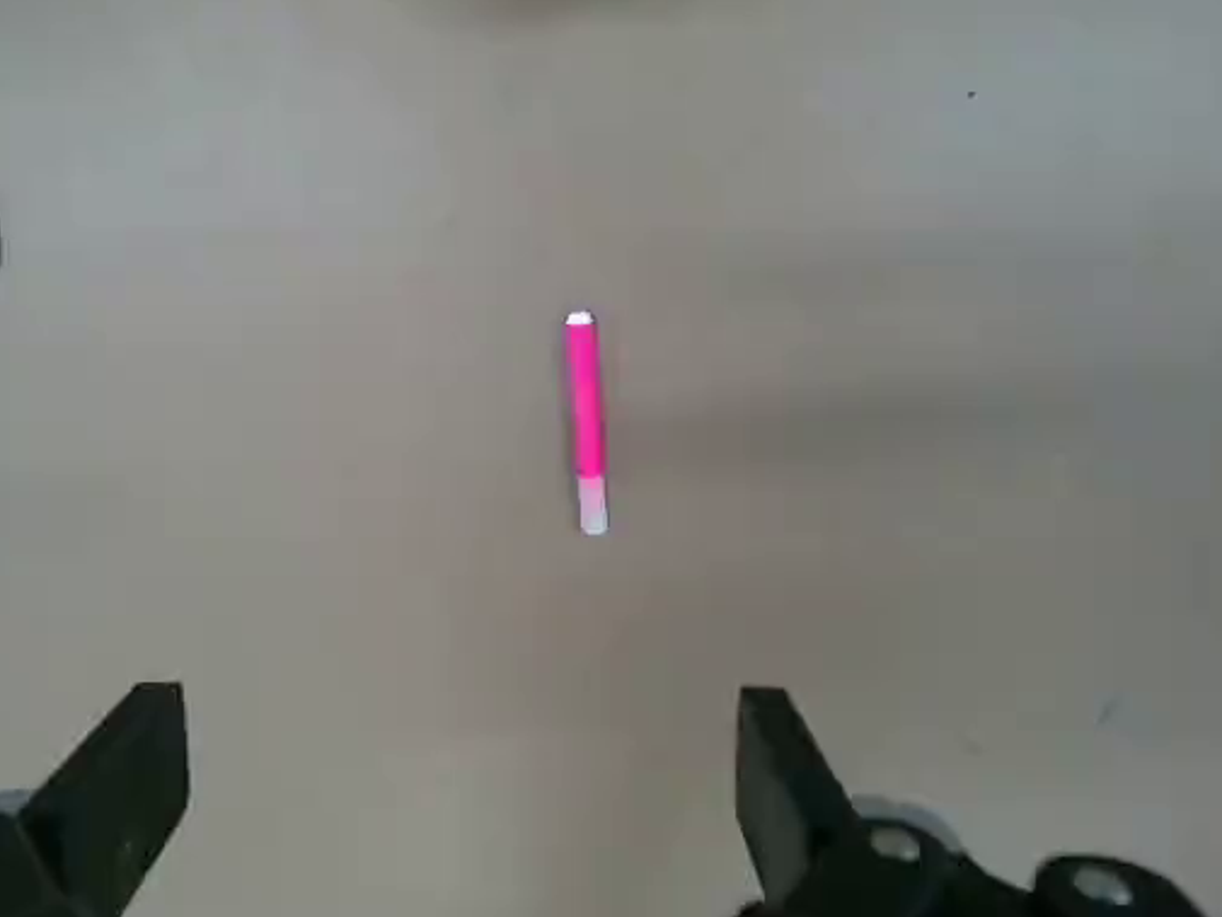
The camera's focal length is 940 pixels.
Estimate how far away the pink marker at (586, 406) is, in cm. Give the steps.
Actual size ≈ 13.5 cm
Opposite edges: (580, 310), (595, 535)
Size in the image = √((595 - 580)² + (535 - 310)²) = 225 px
Depth = focal length · actual size / size in the image = 940 · 13.5 / 225 = 56.4 cm
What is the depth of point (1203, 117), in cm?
52.3
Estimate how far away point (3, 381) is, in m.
0.560
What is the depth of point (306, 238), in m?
0.542
